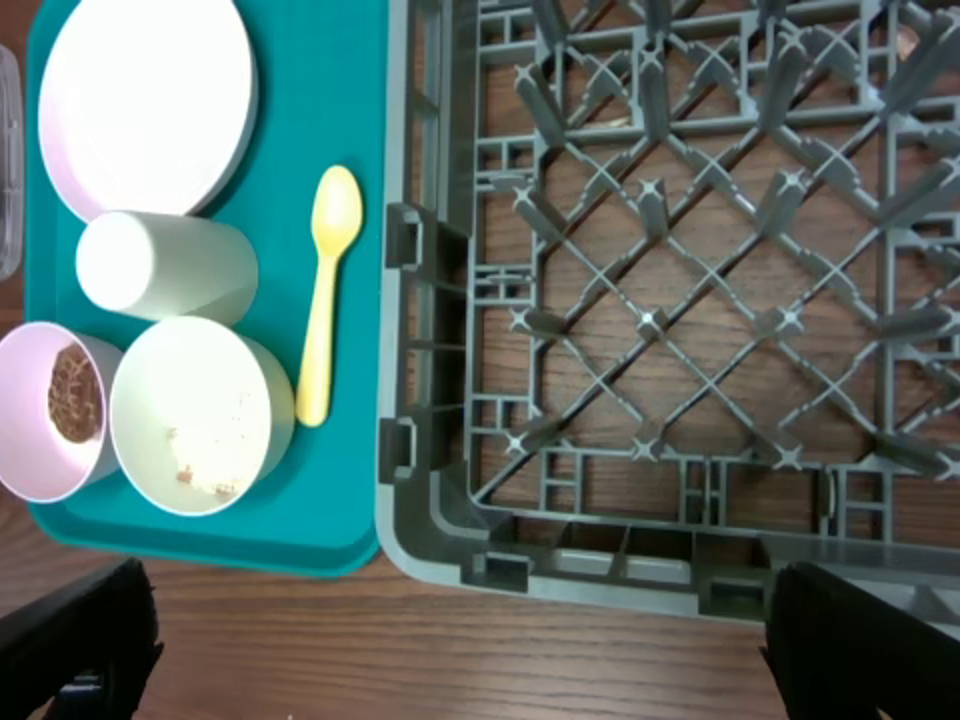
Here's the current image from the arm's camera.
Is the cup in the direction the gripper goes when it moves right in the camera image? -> no
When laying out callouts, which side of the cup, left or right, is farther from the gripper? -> left
